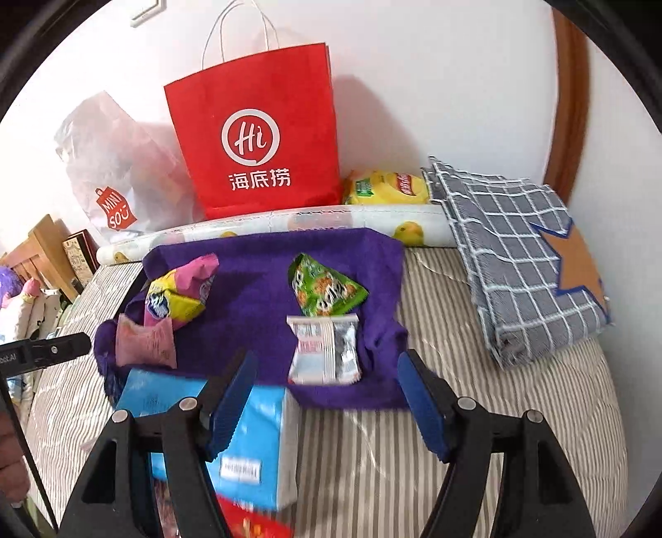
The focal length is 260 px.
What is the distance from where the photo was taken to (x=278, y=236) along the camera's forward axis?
32.5 cm

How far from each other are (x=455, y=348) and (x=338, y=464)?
0.160 meters

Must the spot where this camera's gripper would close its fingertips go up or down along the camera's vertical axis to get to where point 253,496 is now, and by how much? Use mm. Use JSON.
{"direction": "down", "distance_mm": 90}

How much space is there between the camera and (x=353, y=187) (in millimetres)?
378

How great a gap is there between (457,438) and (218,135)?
386 millimetres

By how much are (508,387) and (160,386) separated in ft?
1.034

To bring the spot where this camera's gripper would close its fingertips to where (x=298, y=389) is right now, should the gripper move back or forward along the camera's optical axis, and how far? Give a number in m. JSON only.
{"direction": "forward", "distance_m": 0.053}

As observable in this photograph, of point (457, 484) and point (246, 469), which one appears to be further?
point (246, 469)

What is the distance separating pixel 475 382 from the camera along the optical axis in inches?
8.07

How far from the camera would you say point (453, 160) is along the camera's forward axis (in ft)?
1.292

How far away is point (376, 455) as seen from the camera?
17.3 cm

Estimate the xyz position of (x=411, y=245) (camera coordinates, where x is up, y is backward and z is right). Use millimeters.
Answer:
(58, -334, 116)

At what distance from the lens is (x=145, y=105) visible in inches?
12.09

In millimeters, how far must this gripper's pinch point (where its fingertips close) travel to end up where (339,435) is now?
105

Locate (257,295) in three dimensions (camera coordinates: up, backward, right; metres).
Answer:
(-0.009, -0.296, -0.083)

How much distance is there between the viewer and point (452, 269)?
310 mm

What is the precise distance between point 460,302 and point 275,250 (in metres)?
0.244

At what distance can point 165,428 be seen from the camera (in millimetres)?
57

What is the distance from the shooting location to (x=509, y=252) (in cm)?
26.2

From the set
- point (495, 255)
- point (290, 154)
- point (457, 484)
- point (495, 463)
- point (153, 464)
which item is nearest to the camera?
point (457, 484)

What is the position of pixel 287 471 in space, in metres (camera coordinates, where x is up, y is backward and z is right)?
(-0.125, -0.140, -0.027)

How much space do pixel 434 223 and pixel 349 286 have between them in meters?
0.155

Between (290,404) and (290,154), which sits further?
(290,154)

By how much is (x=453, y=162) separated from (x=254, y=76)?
0.371 m

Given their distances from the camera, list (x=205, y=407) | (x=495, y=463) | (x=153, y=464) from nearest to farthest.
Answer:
(x=205, y=407), (x=153, y=464), (x=495, y=463)

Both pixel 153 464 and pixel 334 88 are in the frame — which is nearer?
pixel 153 464

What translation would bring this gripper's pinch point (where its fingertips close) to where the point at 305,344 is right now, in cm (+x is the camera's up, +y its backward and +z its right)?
(-1.2, -8.7, -2.0)
